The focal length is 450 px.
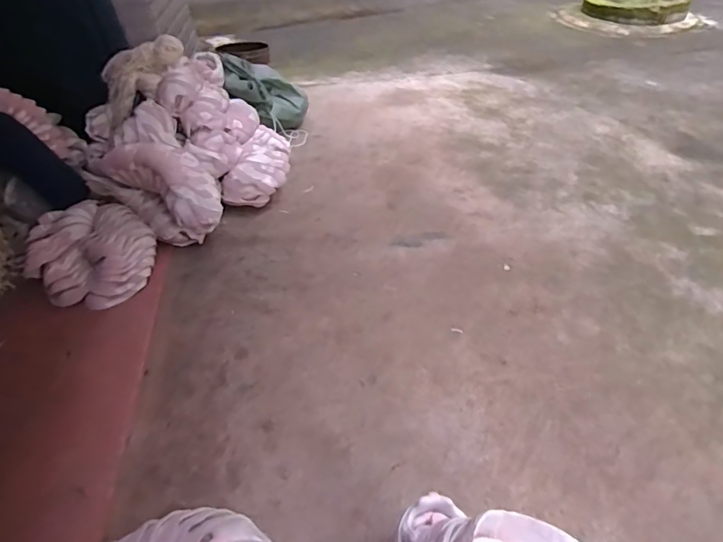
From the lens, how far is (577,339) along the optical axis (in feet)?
4.059

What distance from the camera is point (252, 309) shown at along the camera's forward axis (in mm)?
1396

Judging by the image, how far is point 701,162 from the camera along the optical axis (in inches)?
82.48

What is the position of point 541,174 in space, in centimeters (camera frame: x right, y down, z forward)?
(78.4, -42.2, 195.0)

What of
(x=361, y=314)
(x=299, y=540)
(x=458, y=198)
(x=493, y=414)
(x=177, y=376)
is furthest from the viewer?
(x=458, y=198)

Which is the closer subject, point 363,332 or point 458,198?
point 363,332

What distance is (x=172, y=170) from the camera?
56.08 inches

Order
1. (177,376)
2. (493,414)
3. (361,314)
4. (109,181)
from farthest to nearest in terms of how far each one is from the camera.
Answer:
(109,181)
(361,314)
(177,376)
(493,414)

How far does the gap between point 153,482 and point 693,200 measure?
2.120 m

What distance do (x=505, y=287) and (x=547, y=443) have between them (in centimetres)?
54.3

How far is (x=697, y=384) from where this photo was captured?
3.668 ft

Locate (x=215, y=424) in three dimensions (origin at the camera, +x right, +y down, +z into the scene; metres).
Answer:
(-0.352, 0.372, 1.113)

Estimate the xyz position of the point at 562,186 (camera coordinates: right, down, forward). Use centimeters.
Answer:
(84.2, -35.3, 187.1)

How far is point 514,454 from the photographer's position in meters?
0.992

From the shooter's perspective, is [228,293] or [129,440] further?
[228,293]

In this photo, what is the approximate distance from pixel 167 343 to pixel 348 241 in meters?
0.653

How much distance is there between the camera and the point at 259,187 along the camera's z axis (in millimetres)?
1766

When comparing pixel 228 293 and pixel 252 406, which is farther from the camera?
pixel 228 293

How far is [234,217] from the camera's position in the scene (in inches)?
71.06

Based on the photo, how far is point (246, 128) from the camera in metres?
1.849

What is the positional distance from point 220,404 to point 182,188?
715 millimetres

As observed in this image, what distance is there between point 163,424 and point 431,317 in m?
0.751

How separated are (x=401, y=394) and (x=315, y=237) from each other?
0.731m
